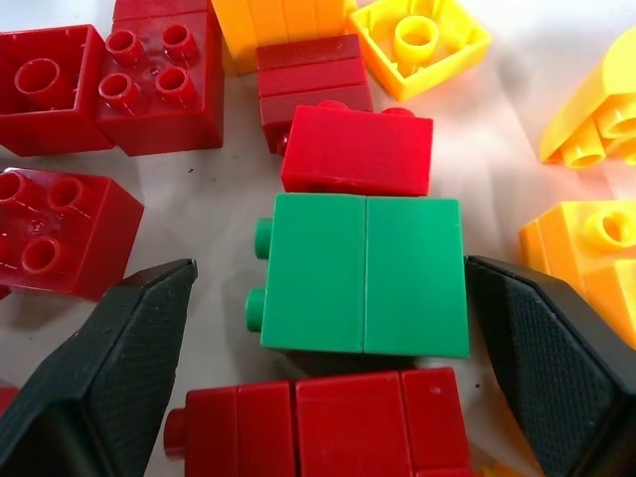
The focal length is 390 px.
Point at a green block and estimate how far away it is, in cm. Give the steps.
Location: (415, 287)
Edge pixels: (416, 354), (419, 197)
Span in the image = √((419 − 416)² + (354 − 197)²) = 157 px
Real span ≈ 3.3 cm
Depth = focal length × real span ÷ span in the image = 390 × 3.3 ÷ 157 = 8.2 cm
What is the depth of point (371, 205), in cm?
8.5
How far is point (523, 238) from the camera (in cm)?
10.2
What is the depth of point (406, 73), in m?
0.12
